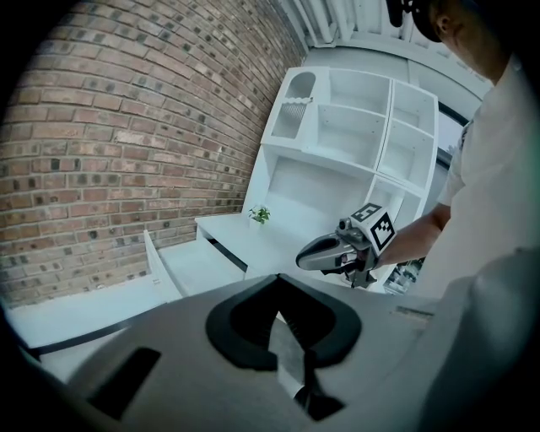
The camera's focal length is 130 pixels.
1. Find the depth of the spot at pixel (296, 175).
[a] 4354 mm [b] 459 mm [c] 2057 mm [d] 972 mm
[d]
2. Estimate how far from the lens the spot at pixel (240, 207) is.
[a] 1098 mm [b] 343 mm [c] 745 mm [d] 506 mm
[a]
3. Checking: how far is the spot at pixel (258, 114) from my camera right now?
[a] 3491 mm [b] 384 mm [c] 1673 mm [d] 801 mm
[d]
